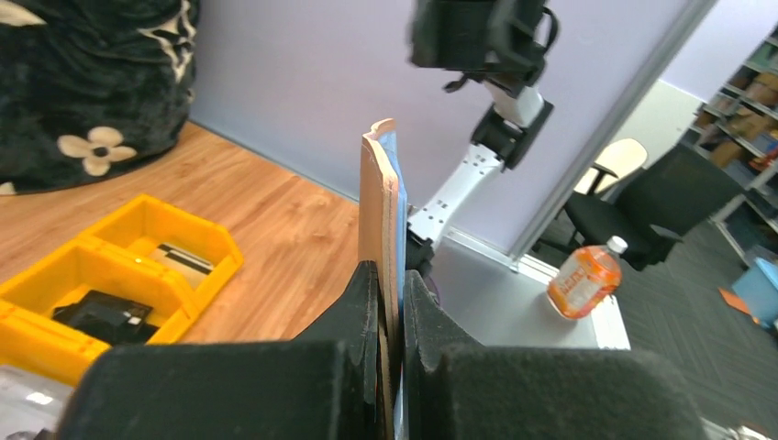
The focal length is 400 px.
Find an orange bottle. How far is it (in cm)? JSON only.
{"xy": [587, 280], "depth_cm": 80.8}
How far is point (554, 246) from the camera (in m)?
2.663
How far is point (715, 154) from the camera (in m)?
5.022
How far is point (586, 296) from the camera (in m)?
0.820
